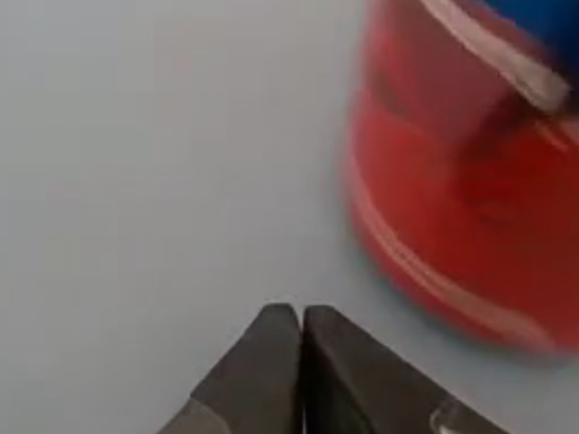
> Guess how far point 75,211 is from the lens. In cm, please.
Around 13.4 cm
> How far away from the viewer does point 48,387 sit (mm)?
Around 117 mm
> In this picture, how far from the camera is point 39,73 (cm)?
Around 15.1 cm
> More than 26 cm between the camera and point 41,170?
No
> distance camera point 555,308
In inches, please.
Around 4.3 in
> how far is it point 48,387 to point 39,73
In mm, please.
Around 69 mm
